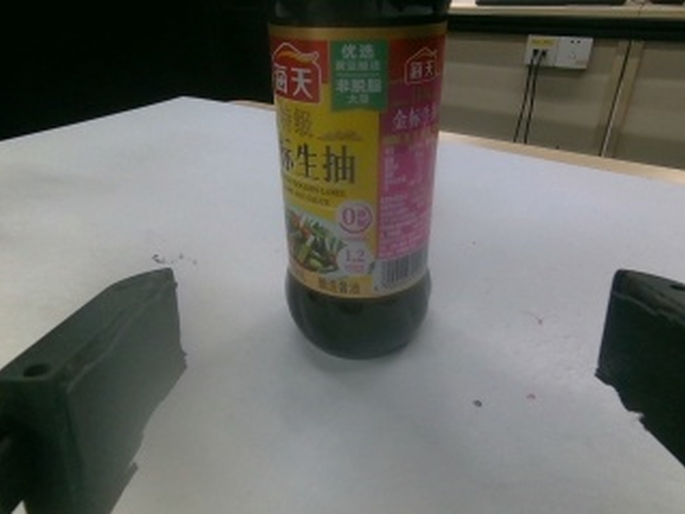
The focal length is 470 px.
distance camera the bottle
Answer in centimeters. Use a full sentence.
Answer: The depth of the bottle is 15.9 centimetres.
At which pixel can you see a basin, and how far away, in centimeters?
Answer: This photo doesn't show any basin.
